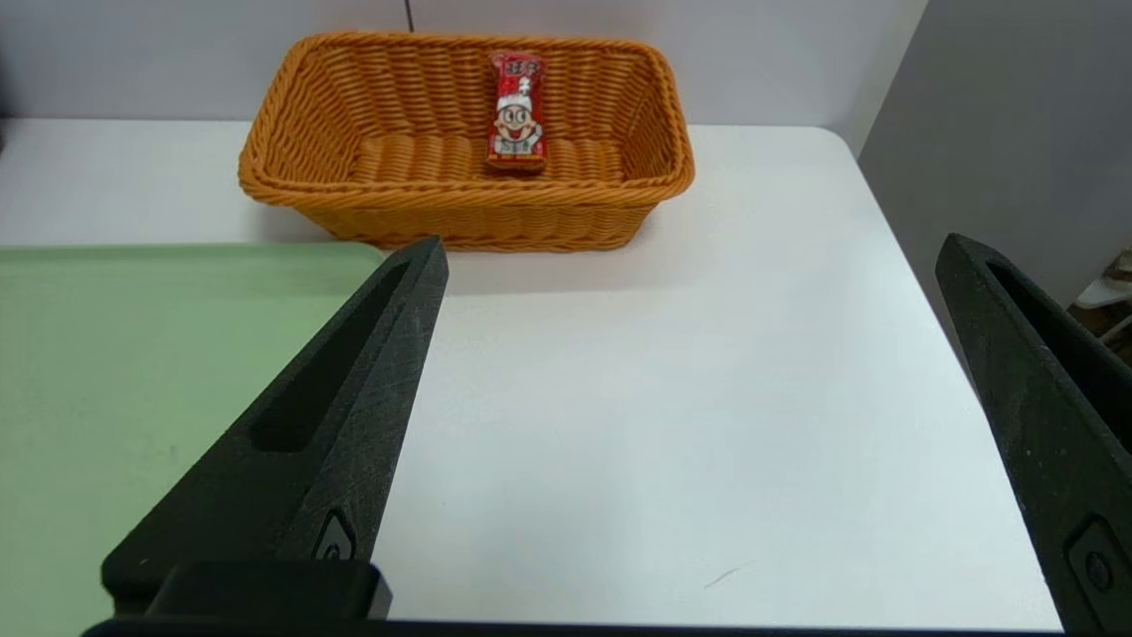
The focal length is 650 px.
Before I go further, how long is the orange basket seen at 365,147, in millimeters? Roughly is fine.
294 millimetres

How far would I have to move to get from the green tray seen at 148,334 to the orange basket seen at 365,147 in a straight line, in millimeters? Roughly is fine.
212 millimetres

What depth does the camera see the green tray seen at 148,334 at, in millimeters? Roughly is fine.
413 millimetres

